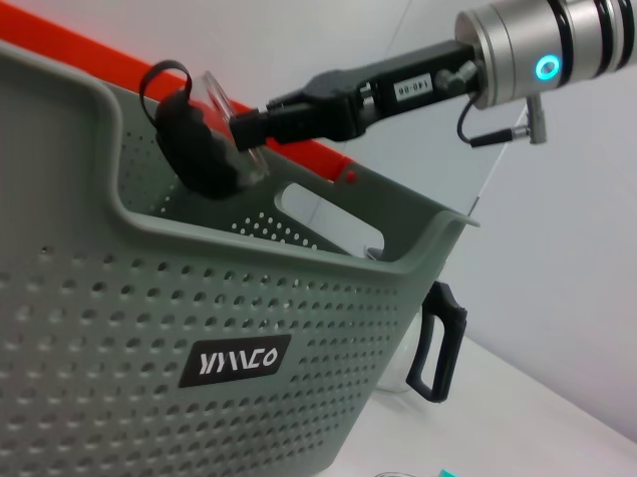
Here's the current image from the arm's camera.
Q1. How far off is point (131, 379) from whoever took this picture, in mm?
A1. about 225 millimetres

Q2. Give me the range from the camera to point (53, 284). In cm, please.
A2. about 18.8 centimetres

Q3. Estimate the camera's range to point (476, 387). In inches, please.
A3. about 29.4 inches

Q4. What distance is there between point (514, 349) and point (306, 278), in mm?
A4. about 747 millimetres

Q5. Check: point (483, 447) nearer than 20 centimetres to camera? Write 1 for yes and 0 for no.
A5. 0

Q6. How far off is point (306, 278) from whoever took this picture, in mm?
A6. about 270 millimetres

